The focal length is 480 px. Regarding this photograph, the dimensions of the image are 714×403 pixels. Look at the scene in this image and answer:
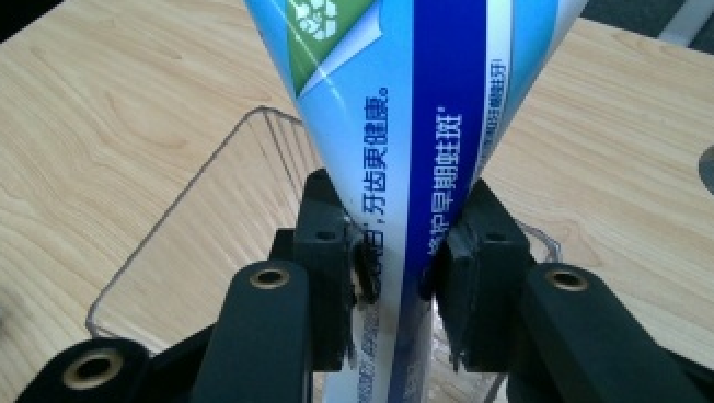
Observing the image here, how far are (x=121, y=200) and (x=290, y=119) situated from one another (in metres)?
0.190

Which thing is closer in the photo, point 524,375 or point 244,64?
point 524,375

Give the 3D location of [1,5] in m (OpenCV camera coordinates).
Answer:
(-0.404, -0.223, 0.524)

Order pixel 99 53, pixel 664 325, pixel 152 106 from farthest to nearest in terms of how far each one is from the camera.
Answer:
pixel 99 53
pixel 152 106
pixel 664 325

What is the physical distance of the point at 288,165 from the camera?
17.7 centimetres

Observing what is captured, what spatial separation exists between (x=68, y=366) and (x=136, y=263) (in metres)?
0.093

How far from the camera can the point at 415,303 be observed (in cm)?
9.0

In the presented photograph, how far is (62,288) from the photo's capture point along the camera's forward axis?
27.0cm

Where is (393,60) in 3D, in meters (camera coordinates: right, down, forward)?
(0.005, -0.020, 0.068)

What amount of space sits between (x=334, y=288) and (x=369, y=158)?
0.88 inches

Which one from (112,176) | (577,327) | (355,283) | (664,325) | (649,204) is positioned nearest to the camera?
(577,327)

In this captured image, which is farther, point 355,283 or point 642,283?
point 642,283

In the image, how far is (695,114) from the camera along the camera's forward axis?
280 mm

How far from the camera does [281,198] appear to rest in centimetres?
19.2

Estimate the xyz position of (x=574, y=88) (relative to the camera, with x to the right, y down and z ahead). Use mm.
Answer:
(139, -72, 302)

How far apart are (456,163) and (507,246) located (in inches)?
0.60

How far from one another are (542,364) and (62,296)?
0.910 ft

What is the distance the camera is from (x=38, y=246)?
28.8 centimetres

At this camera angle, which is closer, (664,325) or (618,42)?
(664,325)

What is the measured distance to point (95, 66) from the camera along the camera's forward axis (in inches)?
14.95

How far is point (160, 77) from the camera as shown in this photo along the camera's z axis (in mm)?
361

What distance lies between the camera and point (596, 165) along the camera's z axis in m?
0.269

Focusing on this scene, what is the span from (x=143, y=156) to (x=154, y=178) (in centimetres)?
2.3
